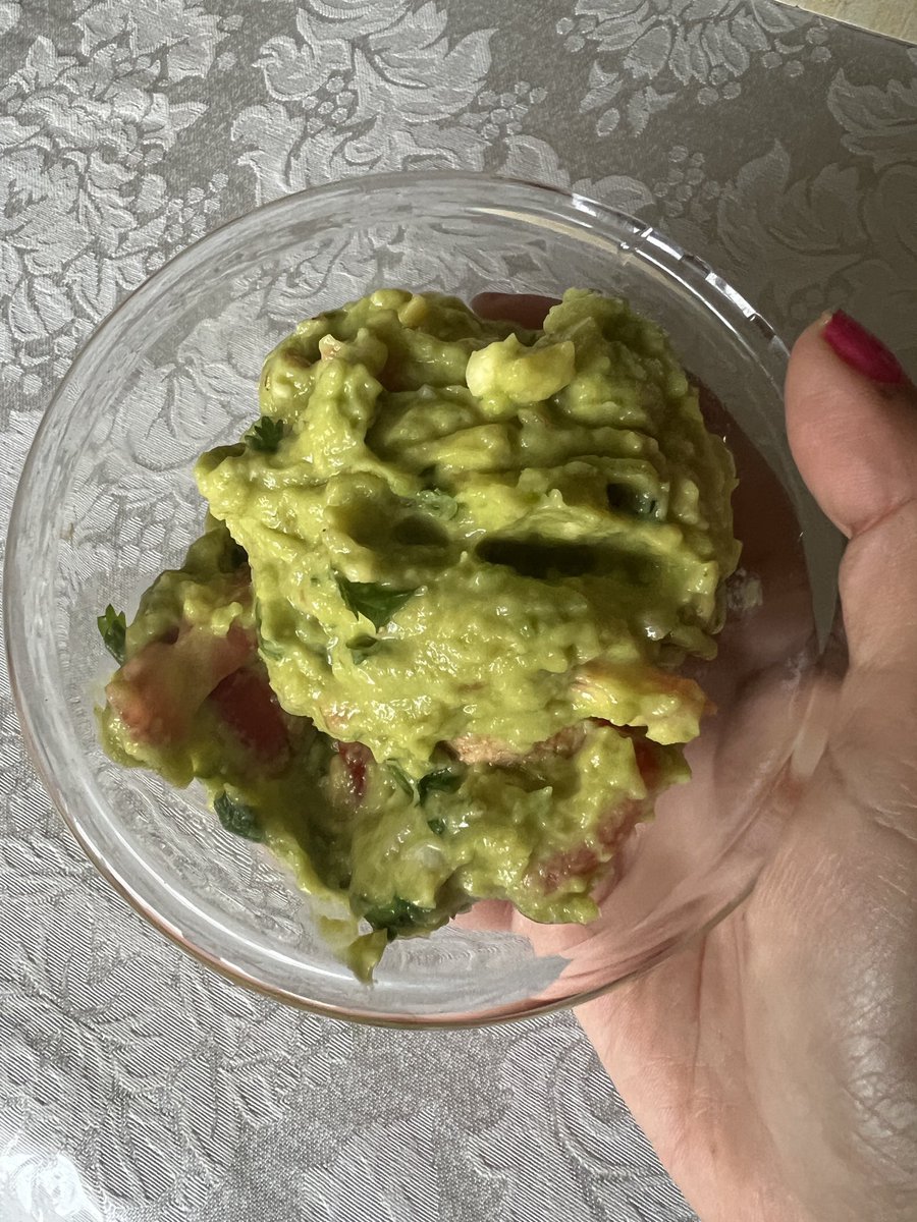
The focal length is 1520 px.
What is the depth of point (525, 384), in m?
0.22
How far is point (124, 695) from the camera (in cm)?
24.2
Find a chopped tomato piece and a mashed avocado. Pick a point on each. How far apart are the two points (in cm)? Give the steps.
Chopped tomato piece: pixel (175, 680), depth: about 24.4 cm
Mashed avocado: pixel (444, 607), depth: about 22.0 cm
Difference across the image: about 4.5 cm
Depth difference = 24.4 - 22.0 = 2.4 cm
Total distance = sqrt(difference across the image^2 + depth difference^2) = sqrt(4.5^2 + 2.4^2) = 5.1 cm
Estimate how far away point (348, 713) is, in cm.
23.4
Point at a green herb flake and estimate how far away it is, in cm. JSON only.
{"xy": [372, 599], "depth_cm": 22.2}
